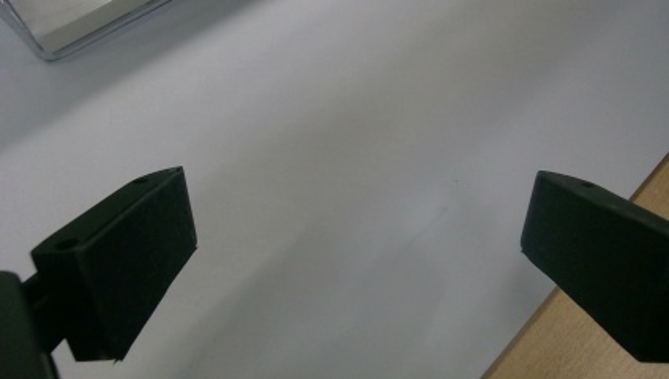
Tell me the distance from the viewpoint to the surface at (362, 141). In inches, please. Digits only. 6.0
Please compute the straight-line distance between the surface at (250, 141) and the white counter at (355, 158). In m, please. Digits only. 0.049
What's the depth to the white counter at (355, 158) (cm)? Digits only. 14.8
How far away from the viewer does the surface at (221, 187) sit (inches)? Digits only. 5.7
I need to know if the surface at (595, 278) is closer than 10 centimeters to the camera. Yes.
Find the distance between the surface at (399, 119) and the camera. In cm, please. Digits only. 15.7
